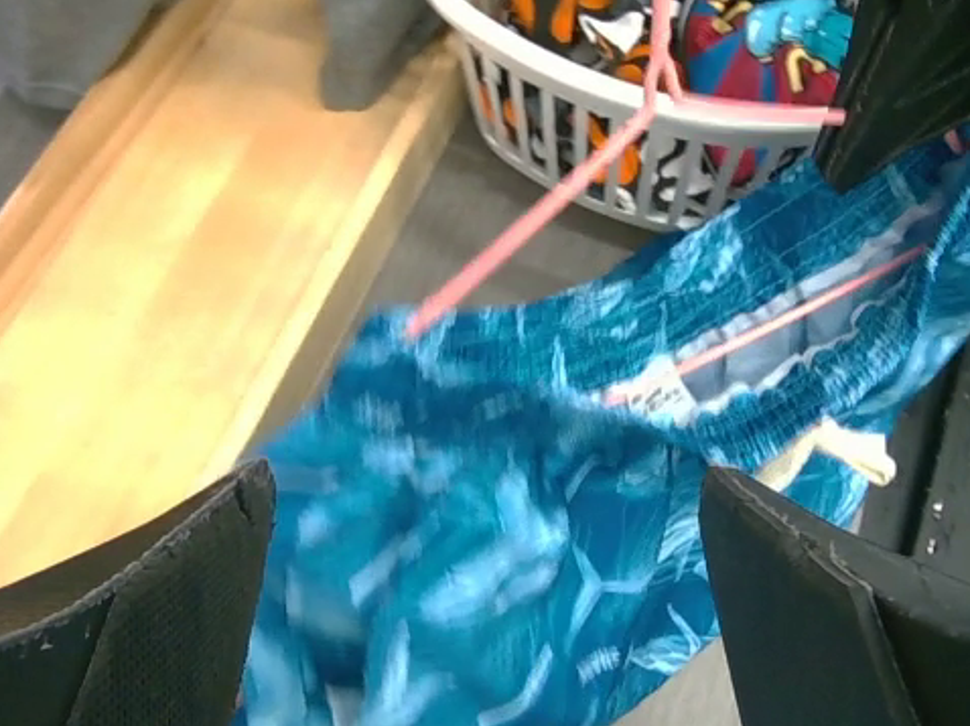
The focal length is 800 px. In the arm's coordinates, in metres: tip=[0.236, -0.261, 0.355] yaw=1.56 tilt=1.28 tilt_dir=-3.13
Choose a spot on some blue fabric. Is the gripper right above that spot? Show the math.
Blue fabric: pixel (486, 585)
Going straight down, the gripper lands at: (534, 617)
Offset right in the picture ≈ -0.018 m
Offset up in the picture ≈ 0.010 m
Picture right, in the arm's axes = (cos(yaw), sin(yaw)) = (cos(1.56), sin(1.56)) = (0.011, 1.000)
Picture up, in the arm's axes = (-sin(yaw), cos(yaw)) = (-1.000, 0.011)
Move = offset right × picture right + offset up × picture up = -0.018 × (0.011, 1.000) + 0.010 × (-1.000, 0.011) = (-0.010, -0.018) m
New position = tip + move = (0.236, -0.261) + (-0.010, -0.018) = (0.226, -0.279) m
Length of the move = √((-0.010)² + (-0.018)²) = 0.021 m
Lined up (within 0.02 m)? 0.021 ≥ 0.02, so no
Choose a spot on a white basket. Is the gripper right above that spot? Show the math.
White basket: pixel (496, 53)
Going straight down, the gripper lands at: (534, 617)
Offset right in the picture ≈ -0.015 m
Offset up in the picture ≈ 0.284 m
Picture right, in the arm's axes = (cos(yaw), sin(yaw)) = (cos(1.56), sin(1.56)) = (0.011, 1.000)
Picture up, in the arm's axes = (-sin(yaw), cos(yaw)) = (-1.000, 0.011)
Move = offset right × picture right + offset up × picture up = -0.015 × (0.011, 1.000) + 0.284 × (-1.000, 0.011) = (-0.284, -0.012) m
New position = tip + move = (0.236, -0.261) + (-0.284, -0.012) = (-0.048, -0.273) m
Length of the move = √((-0.284)² + (-0.012)²) = 0.284 m
Lined up (within 0.02 m)? 0.284 ≥ 0.02, so no
